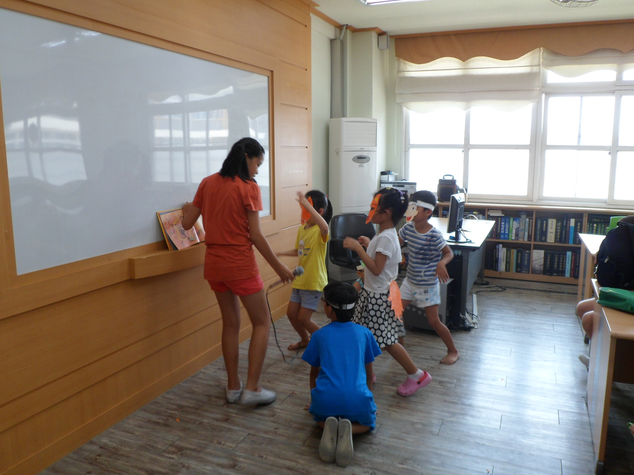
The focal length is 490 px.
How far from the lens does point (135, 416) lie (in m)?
2.63

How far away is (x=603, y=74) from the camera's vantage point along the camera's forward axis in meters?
5.44

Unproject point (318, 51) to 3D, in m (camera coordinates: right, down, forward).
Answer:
(0.01, -2.02, 5.30)

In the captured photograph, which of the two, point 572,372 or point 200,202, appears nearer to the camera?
point 200,202

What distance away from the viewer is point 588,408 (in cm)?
266

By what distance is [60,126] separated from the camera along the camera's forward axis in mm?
2135

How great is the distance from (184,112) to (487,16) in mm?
3712

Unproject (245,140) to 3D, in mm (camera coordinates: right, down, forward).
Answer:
(-387, -525, 2635)

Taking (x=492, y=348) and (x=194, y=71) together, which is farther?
(x=492, y=348)

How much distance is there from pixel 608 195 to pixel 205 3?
489 cm

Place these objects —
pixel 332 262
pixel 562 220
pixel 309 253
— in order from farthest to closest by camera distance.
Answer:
pixel 562 220
pixel 332 262
pixel 309 253

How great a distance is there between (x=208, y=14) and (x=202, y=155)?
2.90ft

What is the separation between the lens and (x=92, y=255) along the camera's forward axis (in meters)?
2.34

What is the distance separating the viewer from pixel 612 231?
247 centimetres

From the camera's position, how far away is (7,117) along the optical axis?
1.91 metres

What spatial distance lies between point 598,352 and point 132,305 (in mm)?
2352

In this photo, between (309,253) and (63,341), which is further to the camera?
(309,253)

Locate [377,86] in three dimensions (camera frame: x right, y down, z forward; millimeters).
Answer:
(727, -1811, 5875)

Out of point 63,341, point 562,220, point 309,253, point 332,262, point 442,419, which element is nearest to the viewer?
point 63,341

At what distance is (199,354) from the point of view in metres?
3.22

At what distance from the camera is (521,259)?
5.55 meters

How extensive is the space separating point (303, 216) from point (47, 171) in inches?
59.0

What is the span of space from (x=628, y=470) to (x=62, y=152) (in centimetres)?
285
